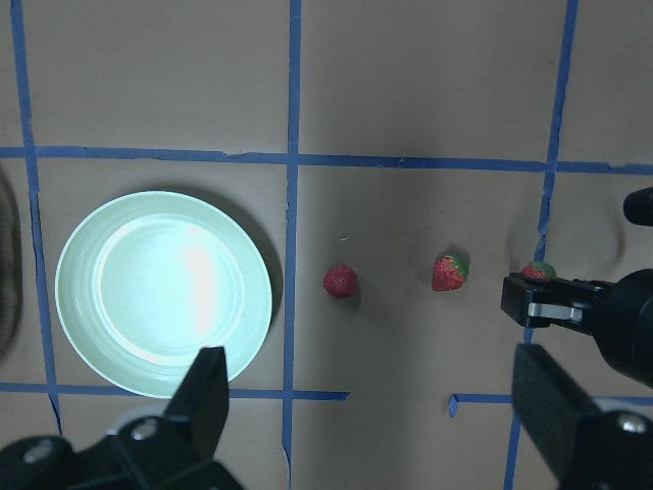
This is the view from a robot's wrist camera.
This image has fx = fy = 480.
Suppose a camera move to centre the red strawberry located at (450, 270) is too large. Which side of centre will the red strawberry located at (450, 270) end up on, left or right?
left
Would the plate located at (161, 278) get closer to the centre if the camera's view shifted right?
no
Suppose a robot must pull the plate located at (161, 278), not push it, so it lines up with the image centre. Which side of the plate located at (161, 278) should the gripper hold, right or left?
right
